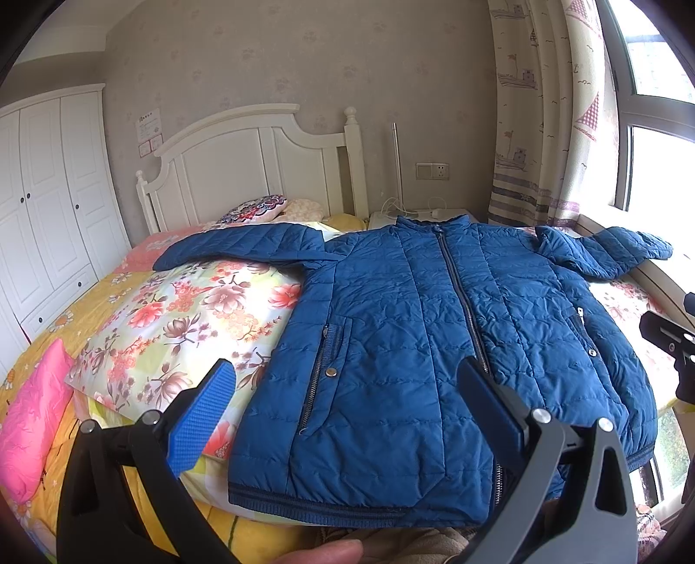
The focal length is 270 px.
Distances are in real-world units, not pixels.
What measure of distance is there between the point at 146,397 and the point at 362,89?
1405 mm

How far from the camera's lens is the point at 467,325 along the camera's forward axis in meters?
0.354

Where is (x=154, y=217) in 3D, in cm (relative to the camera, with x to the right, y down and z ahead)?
(-139.0, -49.5, 154.1)

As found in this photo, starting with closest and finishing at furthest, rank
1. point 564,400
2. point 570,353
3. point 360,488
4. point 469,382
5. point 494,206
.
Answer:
point 469,382, point 360,488, point 564,400, point 570,353, point 494,206

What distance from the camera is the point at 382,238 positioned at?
0.641 metres

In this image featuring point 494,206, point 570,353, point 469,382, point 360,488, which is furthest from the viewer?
point 494,206

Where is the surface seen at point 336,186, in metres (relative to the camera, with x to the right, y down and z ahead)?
(-0.052, -0.505, 1.302)

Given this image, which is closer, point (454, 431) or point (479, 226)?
point (454, 431)

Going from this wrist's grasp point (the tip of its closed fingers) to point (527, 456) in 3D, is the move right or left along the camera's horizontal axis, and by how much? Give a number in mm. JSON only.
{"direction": "right", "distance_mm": 50}

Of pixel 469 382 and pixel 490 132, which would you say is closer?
pixel 469 382

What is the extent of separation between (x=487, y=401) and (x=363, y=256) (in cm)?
50.7

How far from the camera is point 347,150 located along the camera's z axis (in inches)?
46.95

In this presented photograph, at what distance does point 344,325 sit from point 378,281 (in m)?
0.137

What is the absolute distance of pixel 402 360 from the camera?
0.304 metres

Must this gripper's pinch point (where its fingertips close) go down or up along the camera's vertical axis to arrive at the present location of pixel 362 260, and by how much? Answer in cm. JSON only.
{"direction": "up", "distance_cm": 8.9}

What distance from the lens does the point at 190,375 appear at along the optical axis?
28.9 cm

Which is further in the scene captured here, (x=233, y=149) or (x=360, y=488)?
(x=233, y=149)

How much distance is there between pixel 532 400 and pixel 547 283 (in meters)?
0.252

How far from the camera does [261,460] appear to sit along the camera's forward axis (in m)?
0.204

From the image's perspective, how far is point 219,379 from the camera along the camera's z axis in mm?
94

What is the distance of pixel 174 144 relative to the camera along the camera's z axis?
123.8 cm

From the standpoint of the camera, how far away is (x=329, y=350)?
330 mm

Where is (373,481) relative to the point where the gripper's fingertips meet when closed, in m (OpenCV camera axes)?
(0.023, 0.131, 0.051)

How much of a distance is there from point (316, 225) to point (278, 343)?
1.387ft

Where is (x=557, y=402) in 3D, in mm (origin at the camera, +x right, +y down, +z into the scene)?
(230, 128, 204)

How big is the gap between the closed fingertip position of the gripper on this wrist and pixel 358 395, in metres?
0.153
